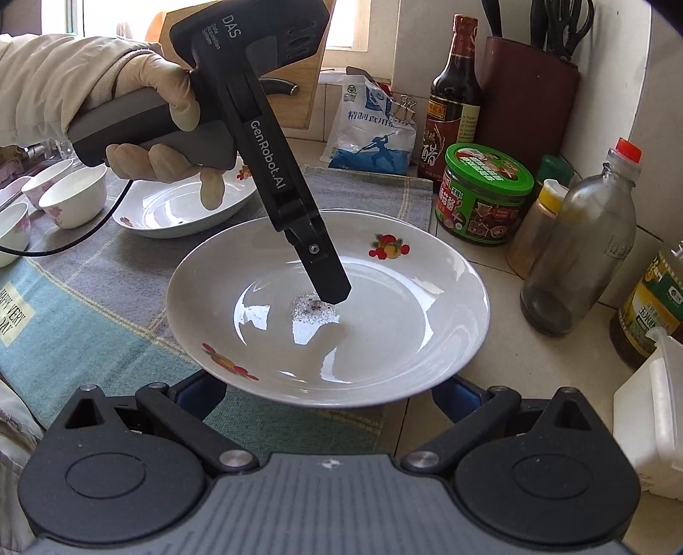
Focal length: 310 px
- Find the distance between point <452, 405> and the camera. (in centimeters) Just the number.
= 10.6
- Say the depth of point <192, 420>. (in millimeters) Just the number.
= 69
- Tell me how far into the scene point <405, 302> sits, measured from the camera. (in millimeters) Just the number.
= 180
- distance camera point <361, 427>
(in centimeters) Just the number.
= 18.6
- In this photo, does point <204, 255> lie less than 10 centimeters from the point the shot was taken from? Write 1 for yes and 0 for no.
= 0
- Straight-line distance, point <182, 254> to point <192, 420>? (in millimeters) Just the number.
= 259
